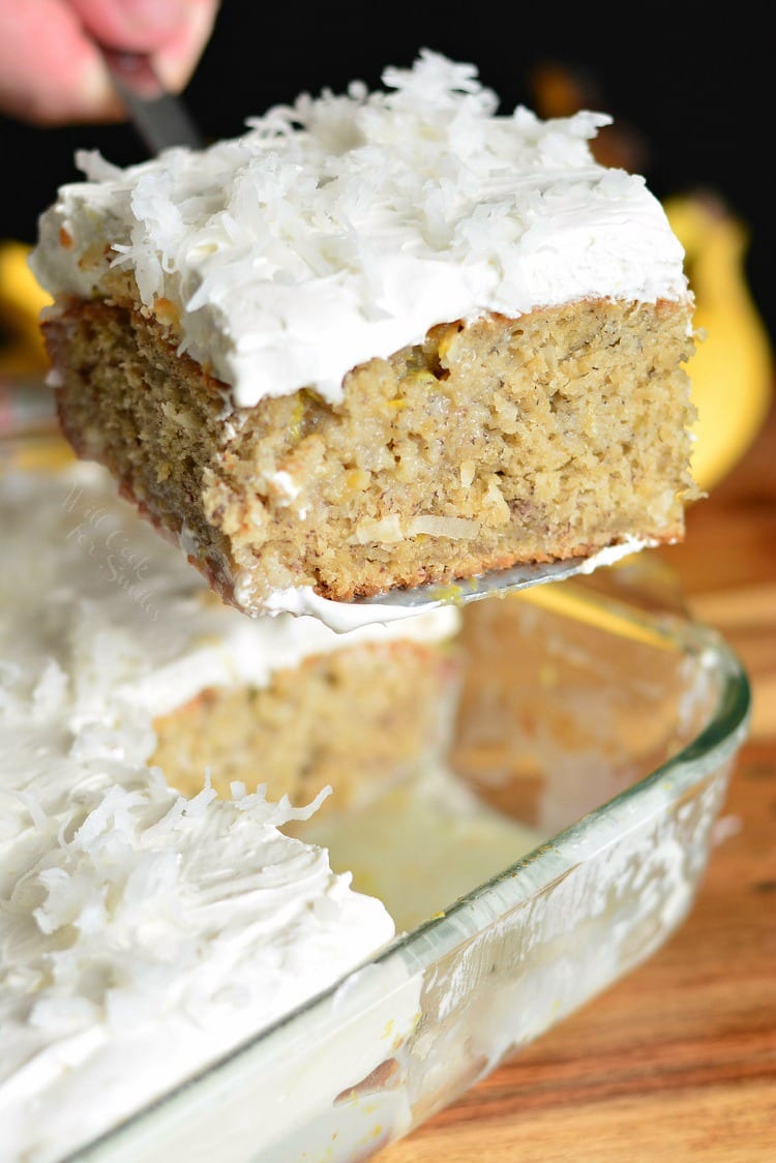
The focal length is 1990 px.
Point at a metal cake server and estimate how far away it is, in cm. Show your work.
Position in the image: (181, 131)
Edge pixels: (98, 43), (503, 592)
Apparent span = sqrt((503 - 98)^2 + (592 - 43)^2) = 682 px
Physical span ≈ 9.7 cm
Depth = focal length * physical span / apparent span = 1990 * 9.7 / 682 = 28.3 cm
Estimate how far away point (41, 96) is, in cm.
29.7
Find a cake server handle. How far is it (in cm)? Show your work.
Position in the image: (150, 101)
Edge pixels: (103, 45), (190, 148)
Apparent span = sqrt((190 - 103)^2 + (148 - 45)^2) = 135 px
Physical span ≈ 2.0 cm
Depth = focal length * physical span / apparent span = 1990 * 2.0 / 135 = 29.5 cm
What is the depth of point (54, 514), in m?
0.316
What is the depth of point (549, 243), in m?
0.231
